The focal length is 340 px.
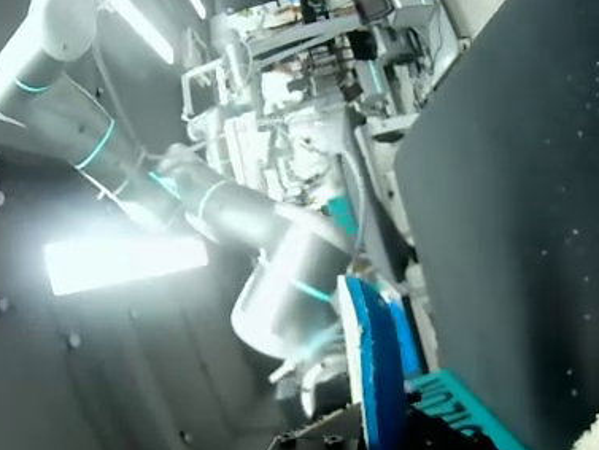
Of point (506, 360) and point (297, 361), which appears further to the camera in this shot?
point (297, 361)

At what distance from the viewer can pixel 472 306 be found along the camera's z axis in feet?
1.167

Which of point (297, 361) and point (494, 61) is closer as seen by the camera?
point (494, 61)

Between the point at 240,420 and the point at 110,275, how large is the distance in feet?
10.166

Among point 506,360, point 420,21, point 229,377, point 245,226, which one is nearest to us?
point 506,360

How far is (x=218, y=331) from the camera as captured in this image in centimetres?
434.8

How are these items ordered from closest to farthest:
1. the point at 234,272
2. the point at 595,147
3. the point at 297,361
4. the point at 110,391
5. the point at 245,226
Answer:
the point at 595,147 → the point at 297,361 → the point at 245,226 → the point at 110,391 → the point at 234,272

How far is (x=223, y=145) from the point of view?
1353 mm

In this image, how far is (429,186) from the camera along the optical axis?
16.58 inches

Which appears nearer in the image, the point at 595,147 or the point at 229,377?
the point at 595,147

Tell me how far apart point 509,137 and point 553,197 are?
0.058 m

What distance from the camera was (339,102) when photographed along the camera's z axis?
11.917 ft

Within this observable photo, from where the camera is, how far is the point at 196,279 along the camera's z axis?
425.0cm

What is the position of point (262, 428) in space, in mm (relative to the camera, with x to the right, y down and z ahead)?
(-626, 2668, 3938)

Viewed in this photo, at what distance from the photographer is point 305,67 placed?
3467 millimetres

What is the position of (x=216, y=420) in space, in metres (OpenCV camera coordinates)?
(-1.148, 2.300, 3.569)

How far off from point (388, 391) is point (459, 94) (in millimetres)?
262

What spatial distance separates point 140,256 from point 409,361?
2.185 meters

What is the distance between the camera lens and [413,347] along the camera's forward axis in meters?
1.272

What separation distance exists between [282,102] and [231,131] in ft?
7.963

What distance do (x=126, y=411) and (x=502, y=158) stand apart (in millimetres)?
3304

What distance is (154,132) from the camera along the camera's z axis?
380.6 cm

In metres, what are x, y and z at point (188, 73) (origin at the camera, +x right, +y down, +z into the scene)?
(-0.745, -0.965, 1.909)
